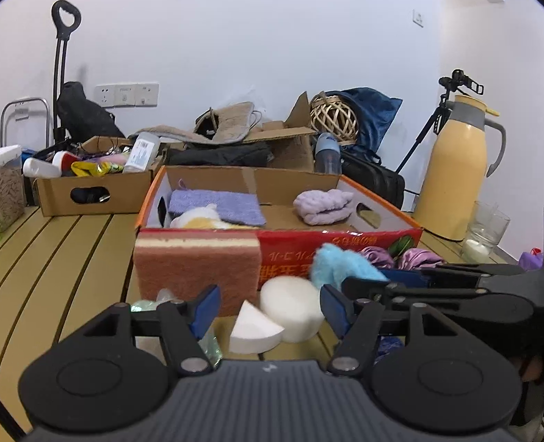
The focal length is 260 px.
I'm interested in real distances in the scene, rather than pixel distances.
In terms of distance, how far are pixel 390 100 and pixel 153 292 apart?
0.996m

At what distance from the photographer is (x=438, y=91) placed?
1.087 meters

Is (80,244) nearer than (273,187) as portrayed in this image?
Yes

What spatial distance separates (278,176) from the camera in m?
0.443

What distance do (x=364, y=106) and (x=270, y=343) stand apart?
35.54 inches

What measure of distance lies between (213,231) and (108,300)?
0.416ft

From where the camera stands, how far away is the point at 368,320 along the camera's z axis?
8.4cm

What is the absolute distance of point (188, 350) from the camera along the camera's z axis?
0.214ft

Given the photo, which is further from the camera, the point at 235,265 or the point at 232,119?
the point at 232,119

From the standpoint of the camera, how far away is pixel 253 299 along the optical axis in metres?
0.212

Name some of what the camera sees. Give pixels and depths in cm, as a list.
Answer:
- round white foam sponge (293, 307): 19.8 cm

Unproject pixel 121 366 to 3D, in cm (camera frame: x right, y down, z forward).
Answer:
(-3.9, 3.7, 5.0)

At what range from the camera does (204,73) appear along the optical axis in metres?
0.799

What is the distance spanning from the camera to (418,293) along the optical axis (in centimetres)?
12.8

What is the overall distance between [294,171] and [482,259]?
0.394m

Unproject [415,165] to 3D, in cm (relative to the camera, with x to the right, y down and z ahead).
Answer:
(77.4, -30.5, 122.0)

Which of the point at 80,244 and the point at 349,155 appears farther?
the point at 349,155

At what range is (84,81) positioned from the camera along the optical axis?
0.656 meters
